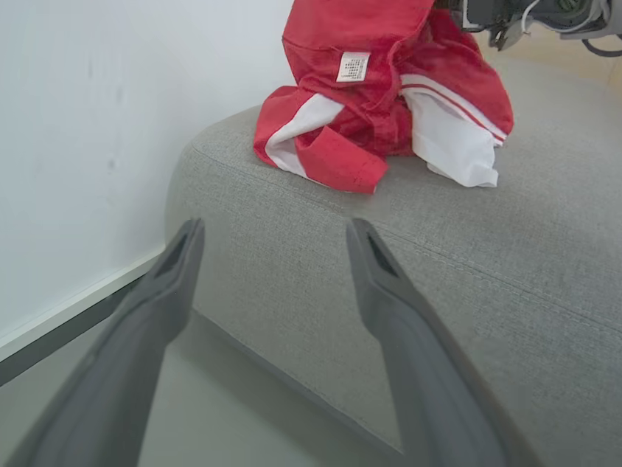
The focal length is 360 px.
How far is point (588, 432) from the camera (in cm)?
24.0
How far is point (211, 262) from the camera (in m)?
0.413
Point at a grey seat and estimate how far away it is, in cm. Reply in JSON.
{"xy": [552, 263], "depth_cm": 26.5}
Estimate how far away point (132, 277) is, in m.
0.591
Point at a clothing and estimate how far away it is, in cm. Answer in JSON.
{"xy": [385, 60], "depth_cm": 29.9}
